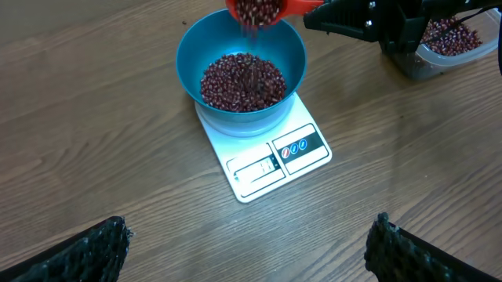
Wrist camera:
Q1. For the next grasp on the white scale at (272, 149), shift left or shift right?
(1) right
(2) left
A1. (1) right

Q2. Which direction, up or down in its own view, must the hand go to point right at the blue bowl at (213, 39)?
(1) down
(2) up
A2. (2) up

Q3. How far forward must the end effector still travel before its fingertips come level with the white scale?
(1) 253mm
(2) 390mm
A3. (1) 253mm

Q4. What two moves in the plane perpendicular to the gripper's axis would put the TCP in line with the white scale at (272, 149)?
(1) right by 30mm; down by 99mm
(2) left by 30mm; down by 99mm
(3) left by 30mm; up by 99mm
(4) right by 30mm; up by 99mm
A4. (1) right by 30mm; down by 99mm

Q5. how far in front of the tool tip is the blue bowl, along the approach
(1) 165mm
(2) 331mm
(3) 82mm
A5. (2) 331mm

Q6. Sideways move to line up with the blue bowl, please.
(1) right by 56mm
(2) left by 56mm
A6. (2) left by 56mm

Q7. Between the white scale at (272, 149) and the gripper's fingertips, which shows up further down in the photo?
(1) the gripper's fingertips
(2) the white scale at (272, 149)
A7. (1) the gripper's fingertips

